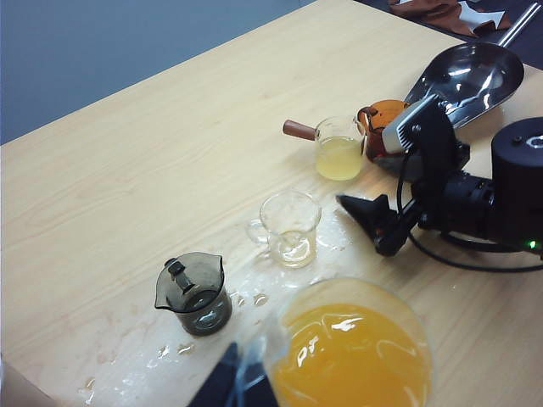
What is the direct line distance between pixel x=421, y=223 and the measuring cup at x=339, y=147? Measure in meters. Looks like 0.133 m.
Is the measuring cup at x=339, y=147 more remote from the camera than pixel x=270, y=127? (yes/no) no
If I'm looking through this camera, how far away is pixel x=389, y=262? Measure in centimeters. Pixel x=389, y=262 sits about 40.2 cm away.
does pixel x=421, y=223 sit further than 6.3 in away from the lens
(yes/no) yes
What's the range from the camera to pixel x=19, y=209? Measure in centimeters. Estimated at 49.4 cm.
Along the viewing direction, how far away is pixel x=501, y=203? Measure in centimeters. 30.3 cm, roughly.
